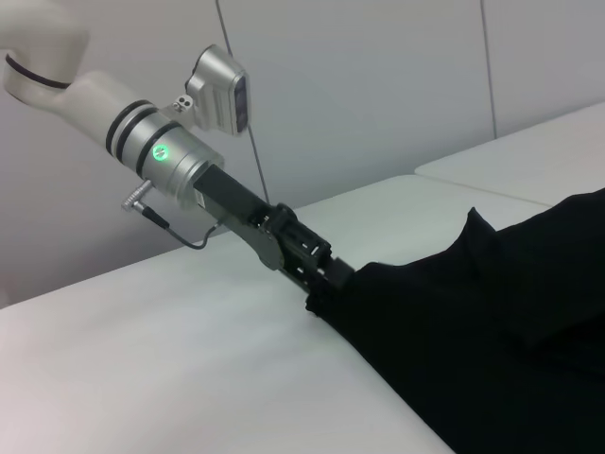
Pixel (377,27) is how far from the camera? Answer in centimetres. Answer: roughly 86.1 centimetres
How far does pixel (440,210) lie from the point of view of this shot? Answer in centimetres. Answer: roughly 68.7 centimetres
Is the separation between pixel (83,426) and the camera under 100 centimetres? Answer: yes
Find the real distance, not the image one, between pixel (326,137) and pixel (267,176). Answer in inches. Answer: roughly 4.3 inches
